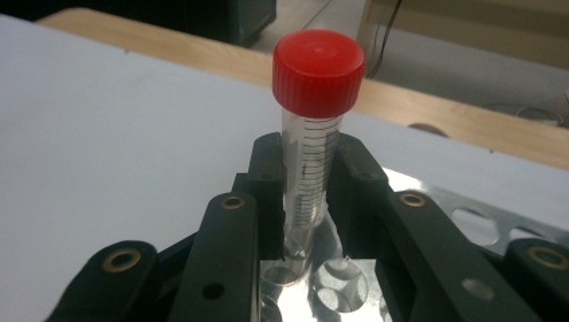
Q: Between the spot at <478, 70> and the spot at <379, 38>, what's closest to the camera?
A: the spot at <379, 38>
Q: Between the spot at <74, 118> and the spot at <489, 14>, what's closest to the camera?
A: the spot at <74, 118>
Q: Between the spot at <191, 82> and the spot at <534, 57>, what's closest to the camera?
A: the spot at <191, 82>
